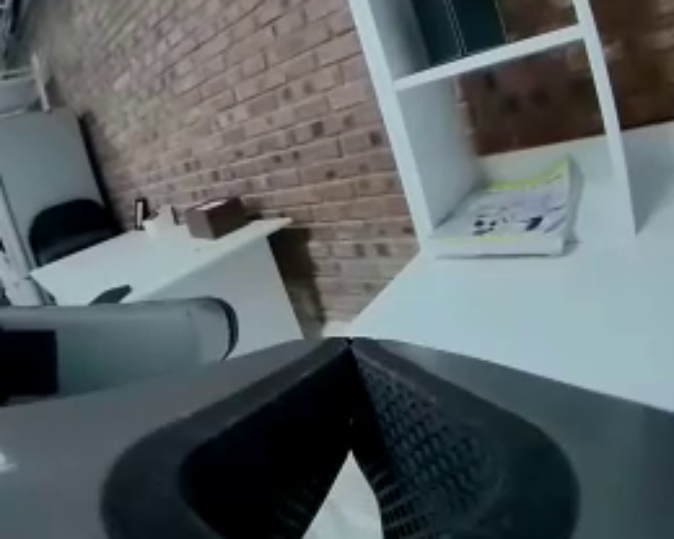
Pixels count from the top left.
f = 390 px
Q: At what distance from the camera does the book at (514, 211) appear?
1: 6.3 inches
2: 11.5 inches
3: 20.8 inches
A: 3
Q: What is the distance between the camera and pixel (384, 234)?
1: 21.5 inches
2: 40.3 inches
A: 2
Q: Tell me by how much pixel (45, 213) is farther from the camera than pixel (55, 317).
1: 65.9 inches
2: 46.8 inches
A: 1
Q: Tell me the distance from the viewpoint to pixel (613, 45).
1: 33.1 inches
2: 12.2 inches
3: 7.4 inches
4: 20.1 inches
A: 4
Q: which is nearer, pixel (607, 66) or pixel (237, 63)
1: pixel (237, 63)
2: pixel (607, 66)
A: 2
Q: What's the range from the camera to pixel (563, 206)?
1: 39.0 inches
2: 4.2 inches
3: 8.9 inches
4: 18.6 inches
A: 4
Q: how far is the book at (514, 211) from pixel (45, 213) in real life
1: 84.8 inches
2: 175.4 inches
A: 1
